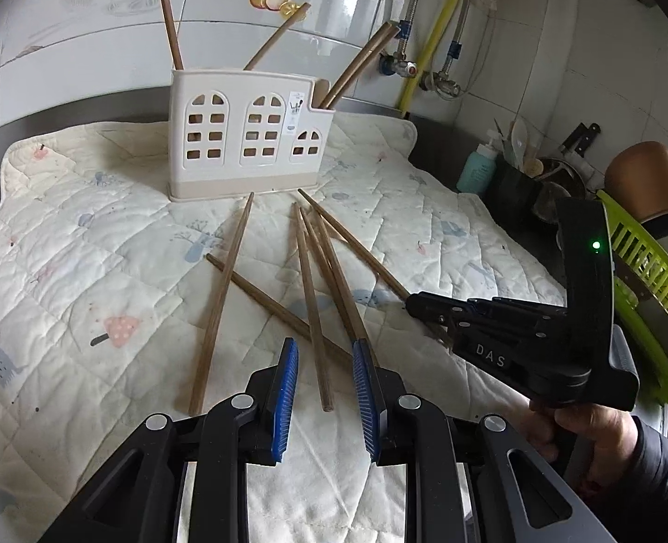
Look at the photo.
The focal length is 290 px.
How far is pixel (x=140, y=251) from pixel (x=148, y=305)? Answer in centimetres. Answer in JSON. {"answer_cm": 6.5}
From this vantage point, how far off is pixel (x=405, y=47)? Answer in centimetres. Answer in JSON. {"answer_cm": 40.5}
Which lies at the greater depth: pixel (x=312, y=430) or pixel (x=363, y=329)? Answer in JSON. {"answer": "pixel (x=363, y=329)"}
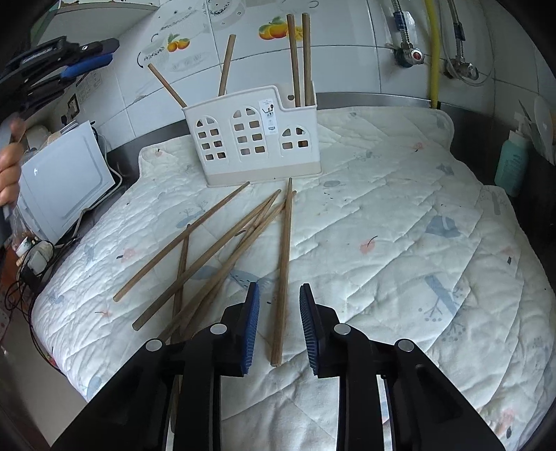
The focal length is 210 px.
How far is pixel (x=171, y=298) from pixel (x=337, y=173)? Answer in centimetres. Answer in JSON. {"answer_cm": 27.5}
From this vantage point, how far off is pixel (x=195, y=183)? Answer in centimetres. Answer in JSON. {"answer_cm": 36.5}
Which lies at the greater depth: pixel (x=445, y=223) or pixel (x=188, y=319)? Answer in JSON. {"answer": "pixel (x=445, y=223)"}
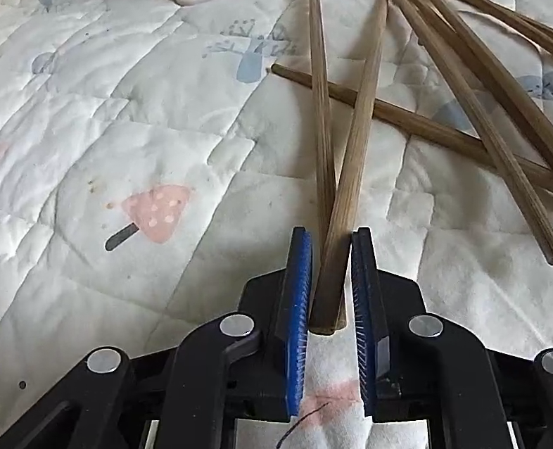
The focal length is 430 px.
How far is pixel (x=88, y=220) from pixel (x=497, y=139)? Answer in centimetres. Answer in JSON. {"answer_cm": 16.1}
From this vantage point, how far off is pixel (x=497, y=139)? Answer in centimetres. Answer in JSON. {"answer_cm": 14.6}
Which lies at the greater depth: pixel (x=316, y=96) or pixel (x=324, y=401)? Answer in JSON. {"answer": "pixel (x=316, y=96)"}
